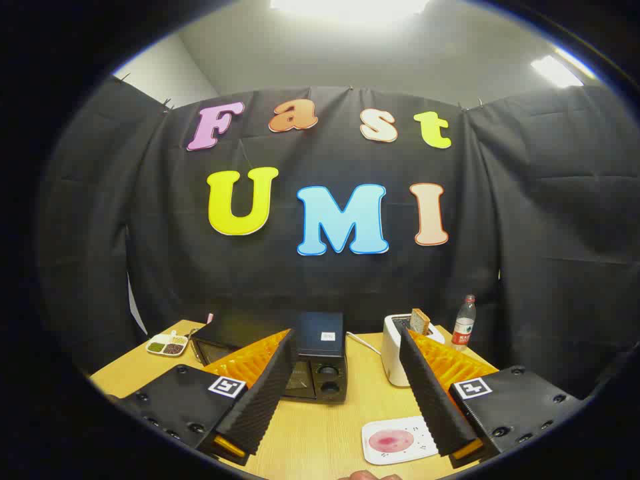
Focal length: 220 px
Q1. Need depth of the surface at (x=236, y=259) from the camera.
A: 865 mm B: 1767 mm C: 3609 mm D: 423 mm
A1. A: 865 mm

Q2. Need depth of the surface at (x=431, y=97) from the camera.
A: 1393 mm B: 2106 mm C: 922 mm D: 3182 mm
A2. C: 922 mm

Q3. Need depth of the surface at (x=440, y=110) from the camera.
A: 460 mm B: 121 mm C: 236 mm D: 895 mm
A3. D: 895 mm

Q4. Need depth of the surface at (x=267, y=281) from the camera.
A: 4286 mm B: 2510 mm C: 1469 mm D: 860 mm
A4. D: 860 mm

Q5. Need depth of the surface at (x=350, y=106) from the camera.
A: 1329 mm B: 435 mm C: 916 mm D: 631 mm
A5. C: 916 mm

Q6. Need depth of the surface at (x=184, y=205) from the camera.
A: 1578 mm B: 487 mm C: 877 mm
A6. C: 877 mm

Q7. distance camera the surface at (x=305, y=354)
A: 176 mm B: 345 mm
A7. B: 345 mm

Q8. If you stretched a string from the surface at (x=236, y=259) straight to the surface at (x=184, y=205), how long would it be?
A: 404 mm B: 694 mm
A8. A: 404 mm

